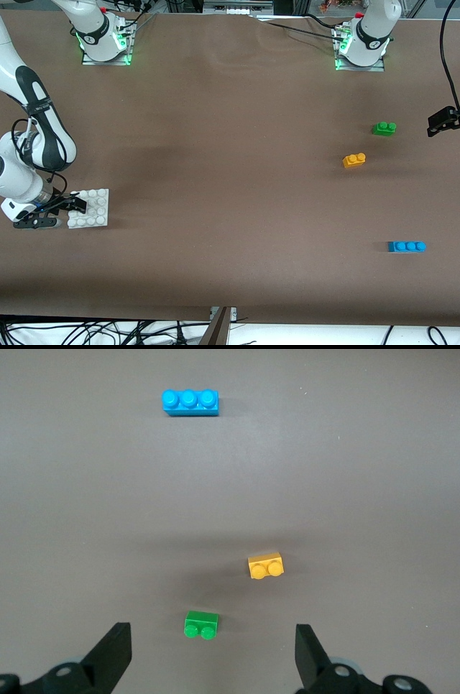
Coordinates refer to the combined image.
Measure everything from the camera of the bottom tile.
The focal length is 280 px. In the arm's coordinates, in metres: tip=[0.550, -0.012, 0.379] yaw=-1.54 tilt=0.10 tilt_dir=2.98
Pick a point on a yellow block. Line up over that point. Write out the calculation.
Yellow block: at (265, 566)
Going straight down, the gripper lands at: (230, 520)
Offset right in the image ≈ 0.064 m
Offset up in the image ≈ -0.078 m
Image right, in the arm's axes = (cos(yaw), sin(yaw)) = (cos(-1.54), sin(-1.54)) = (0.031, -1.000)
Image up, in the arm's axes = (-sin(yaw), cos(yaw)) = (1.000, 0.031)
Move = offset right * image right + offset up * image up = 0.064 * (0.031, -1.000) + (-0.078) * (1.000, 0.031) = (-0.076, -0.066) m
New position = tip + move = (0.550, -0.012) + (-0.076, -0.066) = (0.474, -0.078) m
Distance to move = sqrt((-0.076)^2 + (-0.066)^2) = 0.101 m
Lined up to begin with (within 0.02 m)? 0.101 >= 0.02, so no
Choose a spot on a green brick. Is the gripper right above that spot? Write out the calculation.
Green brick: at (202, 624)
Going straight down, the gripper lands at: (230, 520)
Offset right in the image ≈ -0.057 m
Offset up in the image ≈ -0.196 m
Image right, in the arm's axes = (cos(yaw), sin(yaw)) = (cos(-1.54), sin(-1.54)) = (0.031, -1.000)
Image up, in the arm's axes = (-sin(yaw), cos(yaw)) = (1.000, 0.031)
Move = offset right * image right + offset up * image up = -0.057 * (0.031, -1.000) + (-0.196) * (1.000, 0.031) = (-0.198, 0.051) m
New position = tip + move = (0.550, -0.012) + (-0.198, 0.051) = (0.352, 0.039) m
Distance to move = sqrt((-0.198)^2 + 0.051^2) = 0.204 m
Lined up (within 0.02 m)? 0.204 >= 0.02, so no
